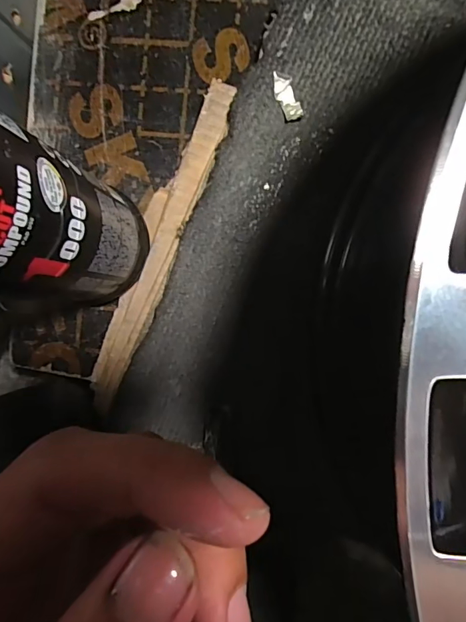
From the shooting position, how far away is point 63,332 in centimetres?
33.6

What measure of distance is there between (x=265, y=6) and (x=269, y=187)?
0.13 metres

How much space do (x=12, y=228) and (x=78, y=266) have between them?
64 millimetres

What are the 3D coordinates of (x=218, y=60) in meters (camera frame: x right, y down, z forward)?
(-0.011, -0.176, 0.318)

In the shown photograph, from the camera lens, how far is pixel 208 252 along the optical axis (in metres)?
0.30

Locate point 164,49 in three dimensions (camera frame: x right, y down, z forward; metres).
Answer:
(-0.048, -0.186, 0.321)

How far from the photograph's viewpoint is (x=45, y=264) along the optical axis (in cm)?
19.4

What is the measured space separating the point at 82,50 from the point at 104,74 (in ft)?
0.08

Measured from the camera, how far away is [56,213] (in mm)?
186

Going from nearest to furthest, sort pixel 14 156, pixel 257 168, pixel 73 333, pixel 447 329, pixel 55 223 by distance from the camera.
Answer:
1. pixel 447 329
2. pixel 14 156
3. pixel 55 223
4. pixel 257 168
5. pixel 73 333

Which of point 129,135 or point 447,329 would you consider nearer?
point 447,329

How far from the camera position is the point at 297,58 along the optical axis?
29.4 cm

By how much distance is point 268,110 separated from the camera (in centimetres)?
29.6

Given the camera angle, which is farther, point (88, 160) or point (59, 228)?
point (88, 160)

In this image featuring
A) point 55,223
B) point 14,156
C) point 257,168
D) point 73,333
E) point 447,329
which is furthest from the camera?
point 73,333

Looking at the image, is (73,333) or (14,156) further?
(73,333)

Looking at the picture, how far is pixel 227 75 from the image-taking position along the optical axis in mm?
318

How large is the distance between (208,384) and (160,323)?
0.05m

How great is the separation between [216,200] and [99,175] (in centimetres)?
9.5

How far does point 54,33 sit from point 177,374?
10.37 inches

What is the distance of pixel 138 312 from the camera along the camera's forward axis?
1.034 feet

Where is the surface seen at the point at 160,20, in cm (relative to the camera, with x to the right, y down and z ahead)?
(-5.1, -20.6, 32.0)

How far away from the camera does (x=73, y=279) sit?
0.23 metres
